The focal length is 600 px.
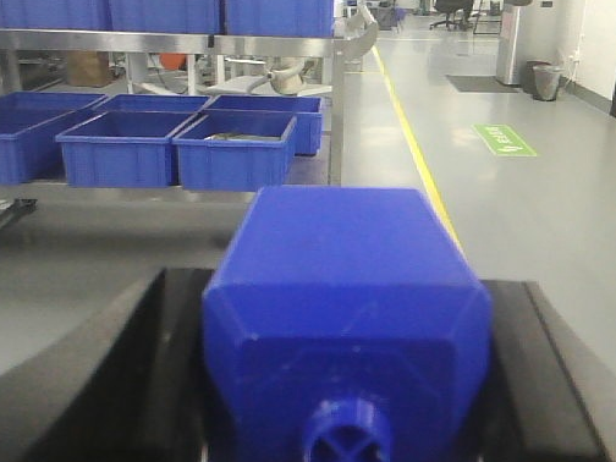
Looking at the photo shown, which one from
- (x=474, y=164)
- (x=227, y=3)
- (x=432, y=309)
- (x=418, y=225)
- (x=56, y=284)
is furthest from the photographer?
(x=474, y=164)

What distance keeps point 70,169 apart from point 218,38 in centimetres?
59.8

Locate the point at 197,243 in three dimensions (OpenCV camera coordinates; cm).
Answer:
(-42.2, 4.7, 247.9)

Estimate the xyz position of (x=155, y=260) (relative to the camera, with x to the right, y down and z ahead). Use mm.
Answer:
(-545, 105, 2345)

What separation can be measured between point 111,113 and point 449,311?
7.819 feet

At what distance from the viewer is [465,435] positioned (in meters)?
0.090

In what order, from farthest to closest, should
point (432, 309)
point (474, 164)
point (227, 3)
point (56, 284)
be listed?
point (474, 164) → point (56, 284) → point (227, 3) → point (432, 309)

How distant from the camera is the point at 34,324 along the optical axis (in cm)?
198.2

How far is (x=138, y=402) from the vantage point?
8.8 cm

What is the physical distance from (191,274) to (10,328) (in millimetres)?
2058

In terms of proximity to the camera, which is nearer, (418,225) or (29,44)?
(418,225)

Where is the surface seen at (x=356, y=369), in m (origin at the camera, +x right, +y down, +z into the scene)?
(0.006, 0.018, 0.084)

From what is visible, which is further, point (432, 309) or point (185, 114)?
point (185, 114)

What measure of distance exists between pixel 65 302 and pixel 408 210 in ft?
7.027

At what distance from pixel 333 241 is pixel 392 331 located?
0.022 metres

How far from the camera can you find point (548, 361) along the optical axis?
86 millimetres

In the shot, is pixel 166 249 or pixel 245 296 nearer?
pixel 245 296

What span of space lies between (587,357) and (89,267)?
92.88 inches

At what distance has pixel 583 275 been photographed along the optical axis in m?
2.277

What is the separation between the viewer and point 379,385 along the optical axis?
8.5 centimetres

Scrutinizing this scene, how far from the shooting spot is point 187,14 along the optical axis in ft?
6.037

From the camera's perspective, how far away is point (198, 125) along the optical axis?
2124 millimetres

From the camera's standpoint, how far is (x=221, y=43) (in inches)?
71.89
